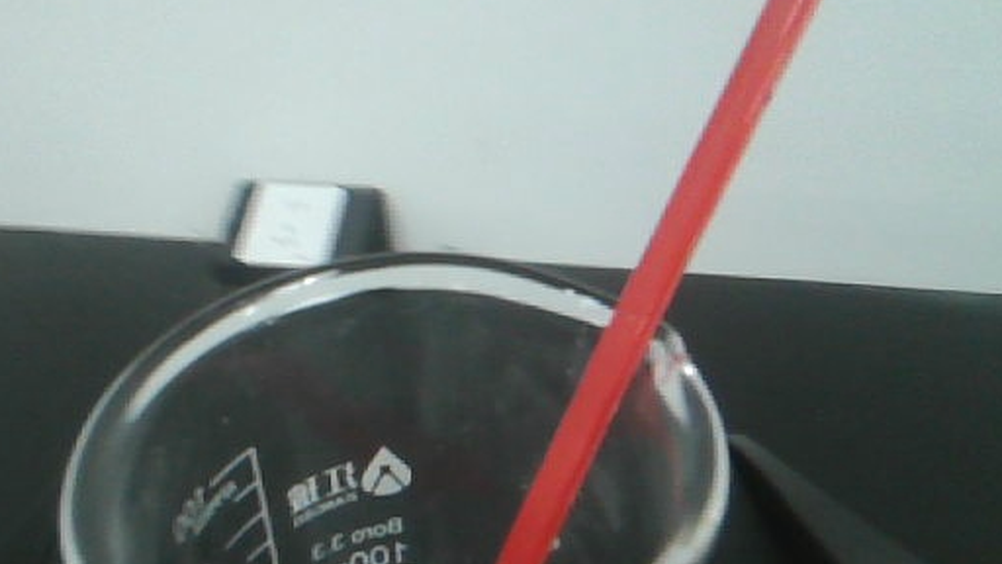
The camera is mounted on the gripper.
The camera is 42 cm above the work surface.
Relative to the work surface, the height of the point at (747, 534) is 35 cm.
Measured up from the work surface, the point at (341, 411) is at 35 cm.
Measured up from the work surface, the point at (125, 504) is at 35 cm.
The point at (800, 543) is 35 cm above the work surface.
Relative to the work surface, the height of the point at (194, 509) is 34 cm.
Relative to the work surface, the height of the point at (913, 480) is 0 cm.
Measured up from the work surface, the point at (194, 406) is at 35 cm.
